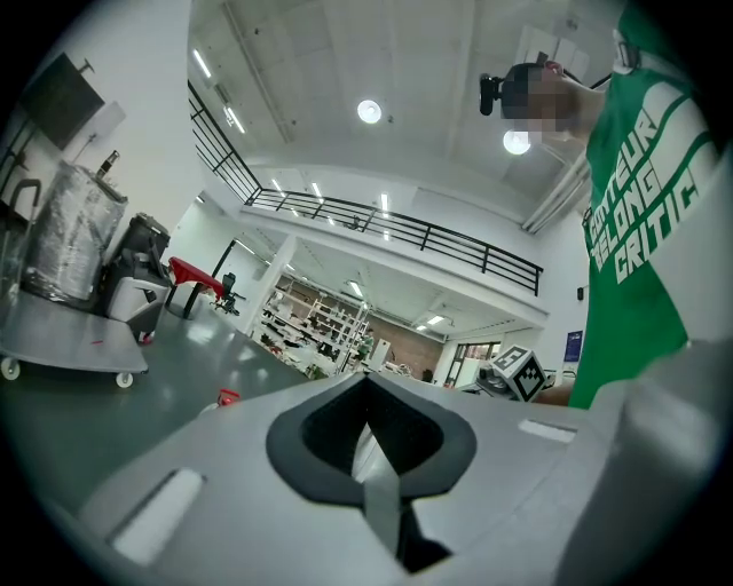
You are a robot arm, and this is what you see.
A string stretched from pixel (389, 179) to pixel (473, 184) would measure 7.1 ft.
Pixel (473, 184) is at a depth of 11.7 ft.
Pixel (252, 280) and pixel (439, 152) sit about 29.9 ft from each other.
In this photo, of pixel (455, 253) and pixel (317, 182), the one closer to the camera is pixel (455, 253).
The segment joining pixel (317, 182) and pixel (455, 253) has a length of 21.0 ft.
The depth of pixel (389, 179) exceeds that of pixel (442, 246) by 2.7 ft.
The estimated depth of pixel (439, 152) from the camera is 12.4 ft.
